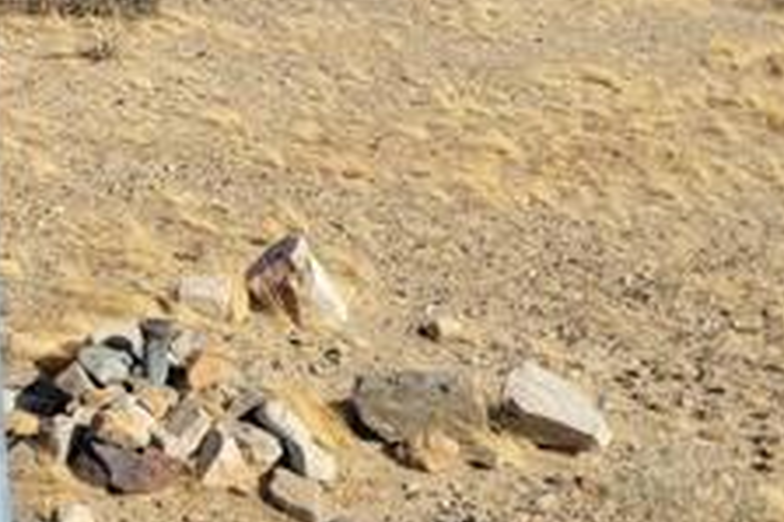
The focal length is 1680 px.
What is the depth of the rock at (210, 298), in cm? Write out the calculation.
Edge pixels: (172, 291), (247, 302)
Real size ≈ 21.0 cm
Size in pixels = sqrt((247 - 172)^2 + (302 - 291)^2) = 76 px
Distance = focal length * real size / size in pixels = 1680 * 21.0 / 76 = 464.2 cm
